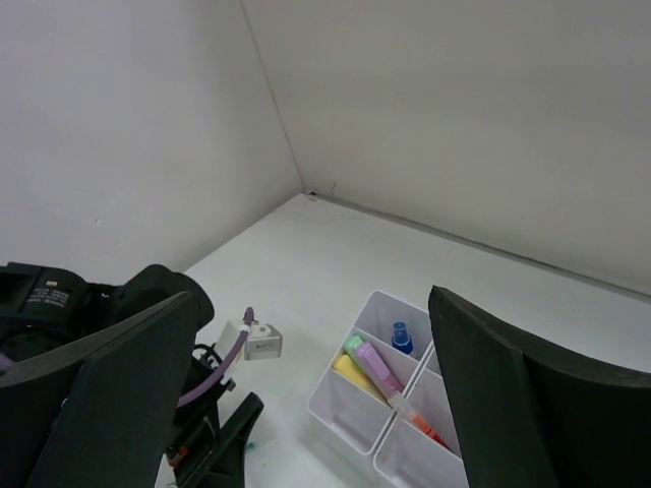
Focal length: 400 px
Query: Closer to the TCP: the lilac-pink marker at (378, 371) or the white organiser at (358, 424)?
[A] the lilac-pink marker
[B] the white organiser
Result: [A] the lilac-pink marker
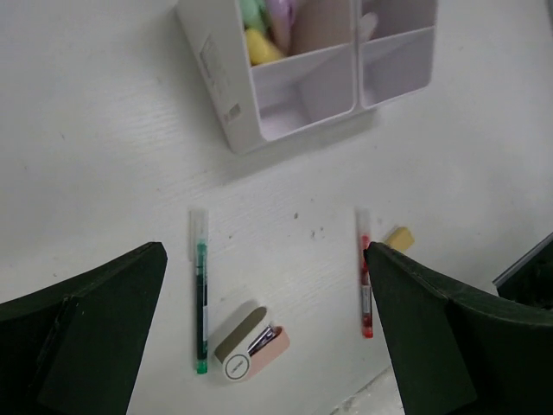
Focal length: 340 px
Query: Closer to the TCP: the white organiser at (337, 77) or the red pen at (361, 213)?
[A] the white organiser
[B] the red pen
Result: [A] the white organiser
